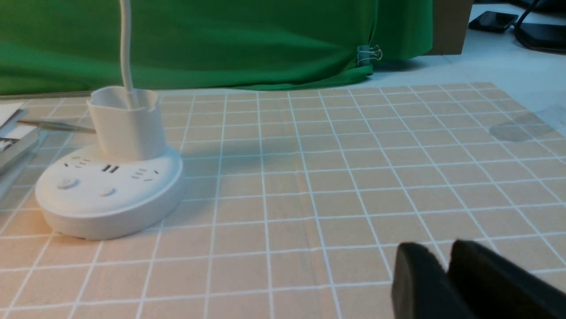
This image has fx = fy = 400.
Report the depth value at pixel [395, 130]. [centimetres]
52.4 cm or so.
From this vantage point, how far off is pixel [385, 114] in centimetres?
Somewhere near 56.3 cm.
How far is pixel [371, 119] from me, looking through this camera in centimetres?
I'd estimate 55.0 cm.
From where this photo was taken, how far away is pixel [236, 203] in centimetres?
It's 39.7 cm away.
